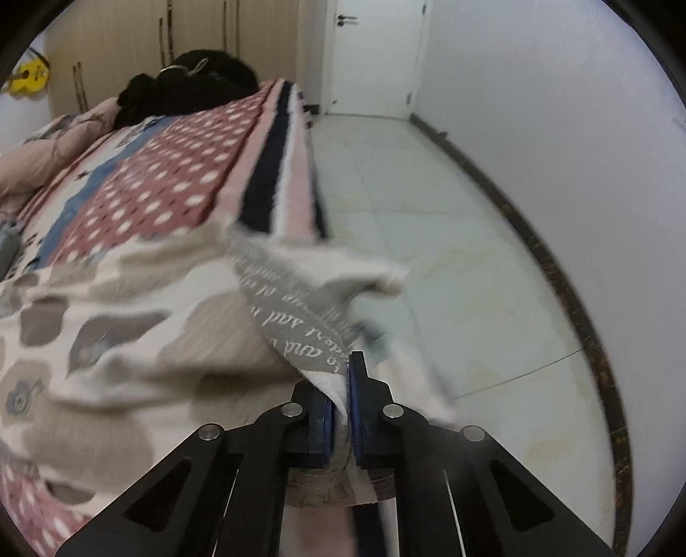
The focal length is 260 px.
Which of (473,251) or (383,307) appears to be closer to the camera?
(383,307)

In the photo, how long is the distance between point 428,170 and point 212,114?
4.467ft

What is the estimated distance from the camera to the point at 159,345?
11.1cm

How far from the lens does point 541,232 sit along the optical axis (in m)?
0.986

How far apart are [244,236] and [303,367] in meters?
0.132

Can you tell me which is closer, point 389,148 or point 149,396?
point 149,396

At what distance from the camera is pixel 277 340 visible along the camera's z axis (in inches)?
4.48

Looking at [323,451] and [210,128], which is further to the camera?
[210,128]

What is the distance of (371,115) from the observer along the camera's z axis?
2.108 meters

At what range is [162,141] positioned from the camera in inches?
15.34

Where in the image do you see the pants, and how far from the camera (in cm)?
(129, 326), 14.0 cm

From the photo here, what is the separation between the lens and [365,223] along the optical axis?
107.9 cm

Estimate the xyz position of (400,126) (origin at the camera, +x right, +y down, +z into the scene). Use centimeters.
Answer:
(57.9, -150.4, 201.8)

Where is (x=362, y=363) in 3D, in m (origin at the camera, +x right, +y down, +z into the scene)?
(0.010, 0.029, 0.105)

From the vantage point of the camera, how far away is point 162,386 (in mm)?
108

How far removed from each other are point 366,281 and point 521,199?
139.6 centimetres

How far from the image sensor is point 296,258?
18.6cm

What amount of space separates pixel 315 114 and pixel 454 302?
2163mm
